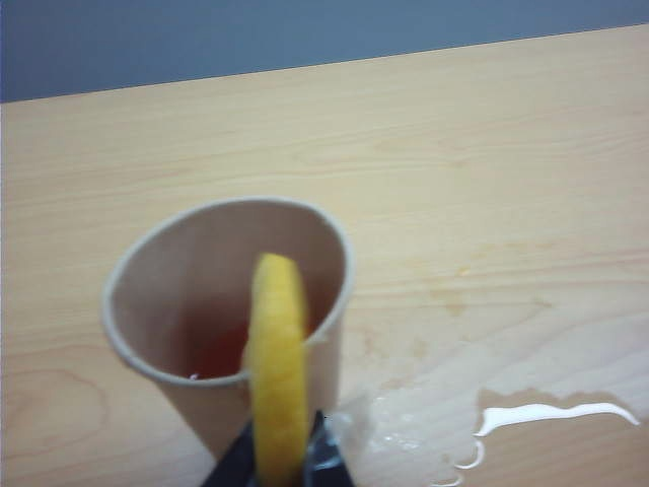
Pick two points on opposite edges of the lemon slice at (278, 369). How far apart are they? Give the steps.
Real span ≈ 1.0 cm
Opposite edges: (250, 370), (304, 369)
Span in pixels = √((304 - 250)² + (370 - 369)²) = 54 px
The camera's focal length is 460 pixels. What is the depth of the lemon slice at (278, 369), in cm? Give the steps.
Distance from the camera = focal length × real span / span in pixels = 460 × 1.0 / 54 = 8.5 cm
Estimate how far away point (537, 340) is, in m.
0.219
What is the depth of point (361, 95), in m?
0.437
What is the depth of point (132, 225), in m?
0.309
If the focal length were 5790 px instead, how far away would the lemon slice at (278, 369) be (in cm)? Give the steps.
Distance from the camera = focal length × real span / span in pixels = 5790 × 1.0 / 54 = 107.2 cm
